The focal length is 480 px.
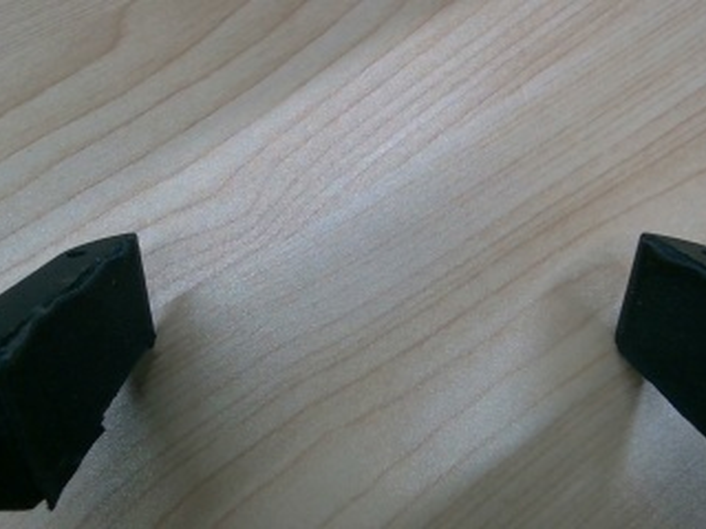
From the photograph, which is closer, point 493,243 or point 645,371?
point 645,371

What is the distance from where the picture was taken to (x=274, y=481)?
0.285ft

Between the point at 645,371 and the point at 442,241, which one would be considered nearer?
the point at 645,371

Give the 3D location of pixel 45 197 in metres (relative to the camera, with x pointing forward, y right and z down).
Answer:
(0.108, -0.070, -0.015)

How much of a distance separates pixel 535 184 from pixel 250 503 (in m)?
0.090

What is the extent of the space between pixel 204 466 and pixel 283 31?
107mm

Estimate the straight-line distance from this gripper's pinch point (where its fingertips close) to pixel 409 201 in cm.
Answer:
1.3

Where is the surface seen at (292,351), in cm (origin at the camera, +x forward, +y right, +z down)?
(9.6, -1.2, 1.7)

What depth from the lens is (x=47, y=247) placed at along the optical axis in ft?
0.340

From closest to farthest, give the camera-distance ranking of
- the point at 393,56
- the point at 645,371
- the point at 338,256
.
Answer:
1. the point at 645,371
2. the point at 338,256
3. the point at 393,56

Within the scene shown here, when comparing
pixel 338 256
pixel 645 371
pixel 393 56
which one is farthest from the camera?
pixel 393 56

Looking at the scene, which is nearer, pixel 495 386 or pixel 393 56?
pixel 495 386

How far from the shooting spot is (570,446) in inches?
3.52

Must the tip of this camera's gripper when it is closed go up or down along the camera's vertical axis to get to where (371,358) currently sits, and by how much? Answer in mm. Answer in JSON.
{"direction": "down", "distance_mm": 23}

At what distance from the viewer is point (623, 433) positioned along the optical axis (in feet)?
0.297

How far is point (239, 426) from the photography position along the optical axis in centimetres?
9.0

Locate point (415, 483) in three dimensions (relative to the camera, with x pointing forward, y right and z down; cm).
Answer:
(8.7, 1.1, 4.0)

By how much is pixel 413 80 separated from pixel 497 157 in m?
0.030

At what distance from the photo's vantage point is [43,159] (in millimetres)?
112

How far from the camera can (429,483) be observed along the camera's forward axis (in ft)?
0.285

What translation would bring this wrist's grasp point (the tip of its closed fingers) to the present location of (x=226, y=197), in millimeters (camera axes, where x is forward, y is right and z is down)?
(1, -33, -11)

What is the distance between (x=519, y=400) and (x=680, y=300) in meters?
0.034

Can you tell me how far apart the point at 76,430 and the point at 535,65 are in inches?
5.03

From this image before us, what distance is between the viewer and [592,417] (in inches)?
3.60

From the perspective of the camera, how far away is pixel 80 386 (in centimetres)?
6.6

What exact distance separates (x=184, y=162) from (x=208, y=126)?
0.43 inches

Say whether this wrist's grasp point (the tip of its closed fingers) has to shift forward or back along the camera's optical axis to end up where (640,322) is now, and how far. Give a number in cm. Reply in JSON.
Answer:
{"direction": "back", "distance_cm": 2.7}
